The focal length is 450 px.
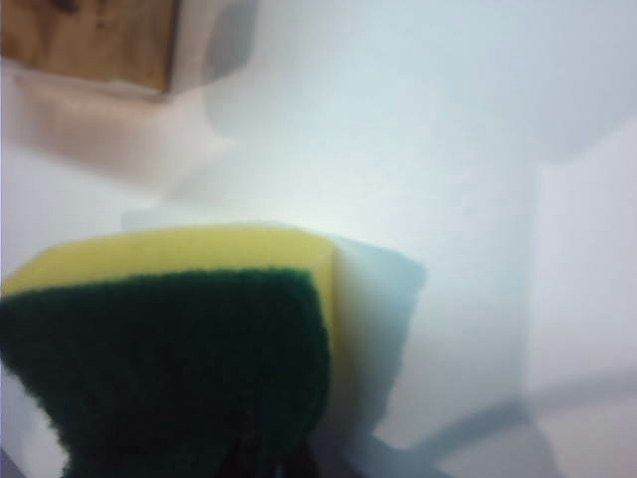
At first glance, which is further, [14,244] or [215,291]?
[14,244]

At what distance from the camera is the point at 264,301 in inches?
4.14

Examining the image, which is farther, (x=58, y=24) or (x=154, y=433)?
(x=154, y=433)

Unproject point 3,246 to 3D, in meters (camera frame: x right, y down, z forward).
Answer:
(-0.098, 0.003, 0.139)

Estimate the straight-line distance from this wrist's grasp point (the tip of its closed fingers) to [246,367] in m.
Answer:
0.018

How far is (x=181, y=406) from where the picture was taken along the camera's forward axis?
119 mm

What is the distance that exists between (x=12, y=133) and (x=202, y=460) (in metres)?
0.105

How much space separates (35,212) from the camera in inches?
5.08

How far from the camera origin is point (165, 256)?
115 millimetres

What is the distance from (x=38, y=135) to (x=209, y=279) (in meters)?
0.064

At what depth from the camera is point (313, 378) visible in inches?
4.16

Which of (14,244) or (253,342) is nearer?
(253,342)

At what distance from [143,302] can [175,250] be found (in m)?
0.015

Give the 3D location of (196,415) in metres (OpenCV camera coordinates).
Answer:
(-0.033, 0.046, 0.118)

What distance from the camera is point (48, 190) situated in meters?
0.125

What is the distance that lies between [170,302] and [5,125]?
7.4 cm

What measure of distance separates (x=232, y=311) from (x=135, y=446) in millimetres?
55

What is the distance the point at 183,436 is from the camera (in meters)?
0.121

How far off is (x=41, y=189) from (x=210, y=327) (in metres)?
0.064

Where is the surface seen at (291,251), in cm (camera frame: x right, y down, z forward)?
(-0.7, 0.3, 10.2)

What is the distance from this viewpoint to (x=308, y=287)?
0.100 m

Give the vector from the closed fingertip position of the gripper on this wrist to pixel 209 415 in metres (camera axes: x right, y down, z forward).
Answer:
(-0.021, 0.009, 0.021)

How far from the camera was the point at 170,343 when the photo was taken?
115 mm
